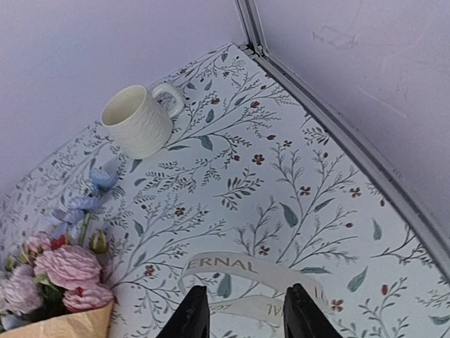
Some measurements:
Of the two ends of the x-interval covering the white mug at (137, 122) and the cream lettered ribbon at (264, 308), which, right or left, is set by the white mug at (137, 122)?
Left.

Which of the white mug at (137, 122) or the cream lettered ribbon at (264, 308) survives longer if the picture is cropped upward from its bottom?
The white mug.

